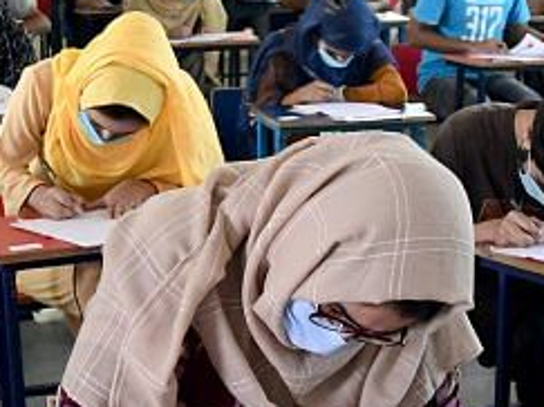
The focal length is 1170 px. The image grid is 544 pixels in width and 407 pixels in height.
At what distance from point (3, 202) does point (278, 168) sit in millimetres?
1779

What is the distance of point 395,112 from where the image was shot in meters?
4.29

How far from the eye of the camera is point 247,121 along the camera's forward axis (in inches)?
165

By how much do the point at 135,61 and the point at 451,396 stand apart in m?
1.43

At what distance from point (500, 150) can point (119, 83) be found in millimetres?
898

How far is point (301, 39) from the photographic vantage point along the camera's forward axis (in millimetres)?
4539

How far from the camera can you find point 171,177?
296 centimetres

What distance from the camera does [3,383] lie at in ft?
8.43

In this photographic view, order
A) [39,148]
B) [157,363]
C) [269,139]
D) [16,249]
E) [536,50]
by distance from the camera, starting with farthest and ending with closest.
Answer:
1. [536,50]
2. [269,139]
3. [39,148]
4. [16,249]
5. [157,363]

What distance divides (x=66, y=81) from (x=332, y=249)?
184 centimetres

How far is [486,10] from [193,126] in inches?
123

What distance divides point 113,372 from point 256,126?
303cm

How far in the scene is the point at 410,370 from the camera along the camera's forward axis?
4.71ft

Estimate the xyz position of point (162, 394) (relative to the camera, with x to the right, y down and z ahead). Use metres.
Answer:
(-0.13, 0.22, 1.34)

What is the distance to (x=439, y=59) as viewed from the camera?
5693 millimetres

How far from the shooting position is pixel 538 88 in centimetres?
669

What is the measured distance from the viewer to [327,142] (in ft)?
4.55

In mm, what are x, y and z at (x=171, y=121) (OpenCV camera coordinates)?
(-255, -205, 2943)

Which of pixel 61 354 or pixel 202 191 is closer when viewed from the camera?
pixel 202 191

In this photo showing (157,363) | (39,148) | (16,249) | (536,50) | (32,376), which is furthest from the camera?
(536,50)

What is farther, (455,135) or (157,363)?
(455,135)

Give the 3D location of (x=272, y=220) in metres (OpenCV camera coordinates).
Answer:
(0.00, 0.02, 1.32)

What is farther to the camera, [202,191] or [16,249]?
[16,249]
